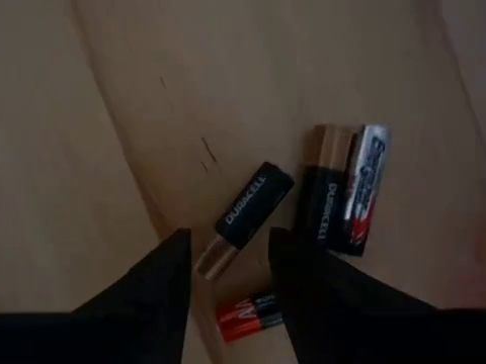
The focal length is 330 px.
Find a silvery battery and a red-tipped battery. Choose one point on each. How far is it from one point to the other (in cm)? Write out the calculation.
Silvery battery: at (367, 161), depth ≈ 11.6 cm
Red-tipped battery: at (250, 316), depth ≈ 11.7 cm
Gap across the image ≈ 6.9 cm
Depth gap = 11.7 - 11.6 = 0.1 cm
Distance = sqrt(gap across the image^2 + depth gap^2) = sqrt(6.9^2 + 0.1^2) = 6.9 cm
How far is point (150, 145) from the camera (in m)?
0.124
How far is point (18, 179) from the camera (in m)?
0.123
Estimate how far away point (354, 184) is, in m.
0.115
